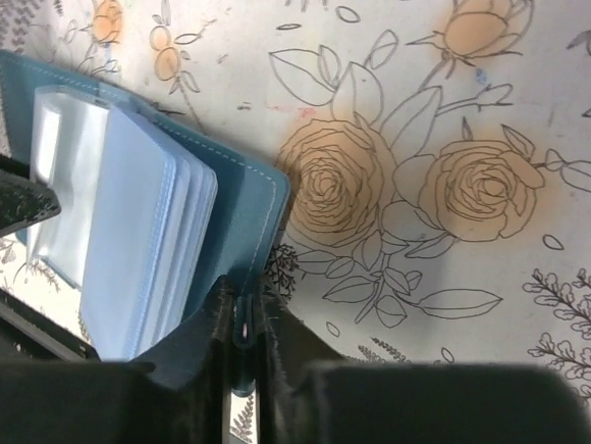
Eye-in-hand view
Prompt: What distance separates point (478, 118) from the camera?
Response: The depth is 113mm.

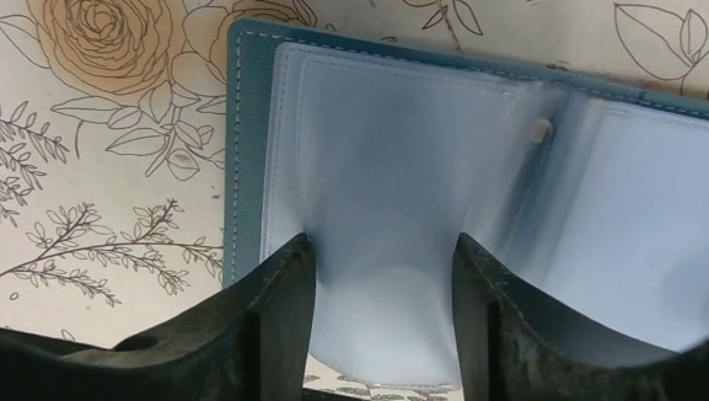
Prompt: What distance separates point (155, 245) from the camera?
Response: The depth is 167mm.

